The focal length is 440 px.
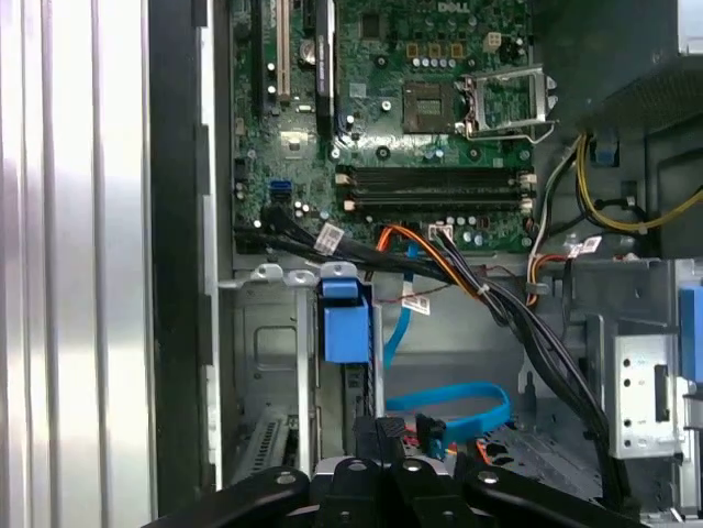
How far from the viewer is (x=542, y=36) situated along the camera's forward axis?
0.355m

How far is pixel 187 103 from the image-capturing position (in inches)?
7.45

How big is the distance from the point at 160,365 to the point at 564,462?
0.266 meters

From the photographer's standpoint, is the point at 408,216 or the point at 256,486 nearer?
the point at 256,486

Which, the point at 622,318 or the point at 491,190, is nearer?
the point at 622,318

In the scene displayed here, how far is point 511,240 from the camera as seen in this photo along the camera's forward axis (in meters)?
0.360

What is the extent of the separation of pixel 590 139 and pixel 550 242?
0.094 metres

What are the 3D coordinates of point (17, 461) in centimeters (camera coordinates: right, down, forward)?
(-27.1, 15.5, 35.0)

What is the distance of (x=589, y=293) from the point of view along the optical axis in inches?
11.27

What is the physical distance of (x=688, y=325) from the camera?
21.1cm

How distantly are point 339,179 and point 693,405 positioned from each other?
25.3 centimetres

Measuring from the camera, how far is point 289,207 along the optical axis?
345 mm

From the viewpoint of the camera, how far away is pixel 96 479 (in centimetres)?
35.5

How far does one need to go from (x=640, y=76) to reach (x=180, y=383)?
0.968ft

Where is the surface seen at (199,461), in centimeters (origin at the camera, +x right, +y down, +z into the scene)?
(-6.6, 8.4, 19.0)

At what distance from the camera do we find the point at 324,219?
1.134 feet

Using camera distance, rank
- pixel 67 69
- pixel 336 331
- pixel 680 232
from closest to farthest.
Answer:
pixel 336 331 → pixel 680 232 → pixel 67 69
